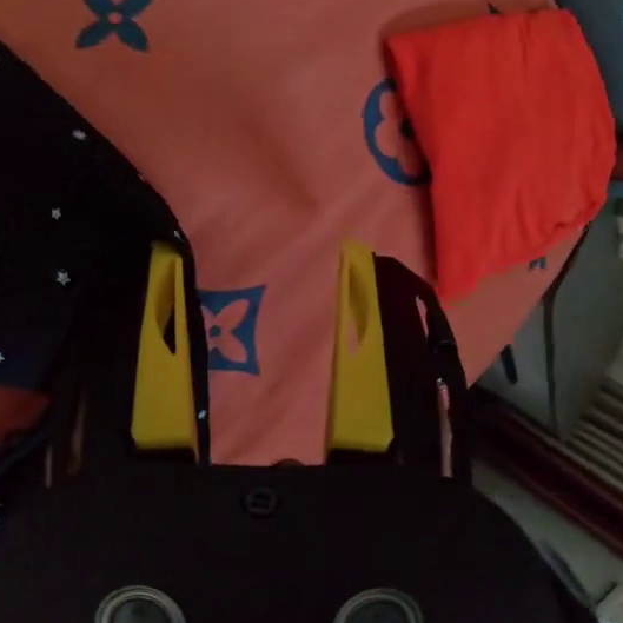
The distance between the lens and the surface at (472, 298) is 27cm.
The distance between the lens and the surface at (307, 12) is 15cm.
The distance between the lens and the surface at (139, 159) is 14cm.
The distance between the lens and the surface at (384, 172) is 20cm.
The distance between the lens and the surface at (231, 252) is 18cm.
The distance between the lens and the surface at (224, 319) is 19cm.
